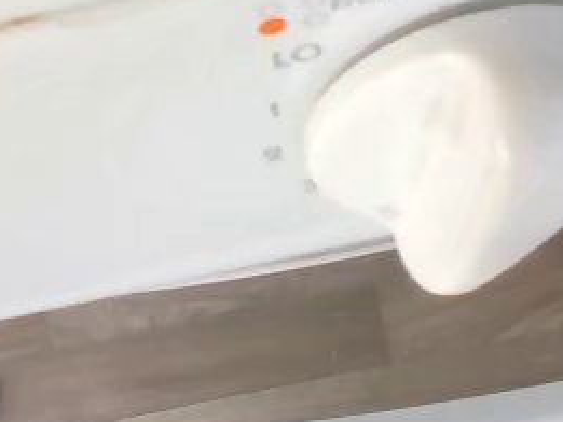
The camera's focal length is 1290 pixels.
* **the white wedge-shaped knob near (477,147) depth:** 0.174 metres
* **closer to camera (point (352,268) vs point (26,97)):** point (26,97)
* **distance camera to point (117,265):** 0.225 metres
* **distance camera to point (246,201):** 0.213 metres
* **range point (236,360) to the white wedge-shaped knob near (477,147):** 0.912 metres
